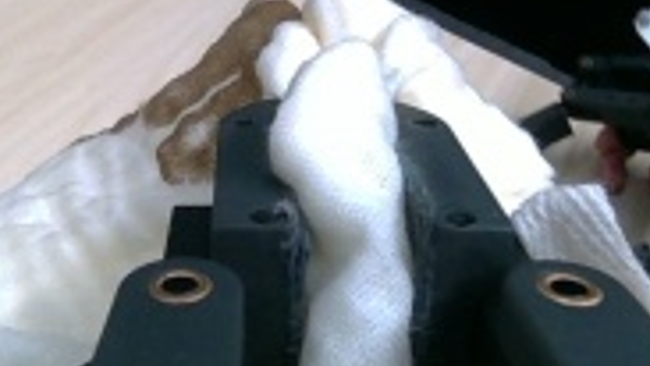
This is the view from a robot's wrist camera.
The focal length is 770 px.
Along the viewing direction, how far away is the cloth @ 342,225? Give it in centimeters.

Roughly 8.6 centimeters.

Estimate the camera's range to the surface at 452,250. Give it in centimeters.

Roughly 8.1 centimeters.

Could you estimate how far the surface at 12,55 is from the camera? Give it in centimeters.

Roughly 40.0 centimeters.

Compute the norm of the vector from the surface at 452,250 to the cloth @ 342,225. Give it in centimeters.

Roughly 1.2 centimeters.

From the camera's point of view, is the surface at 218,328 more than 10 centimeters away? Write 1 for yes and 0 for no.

0

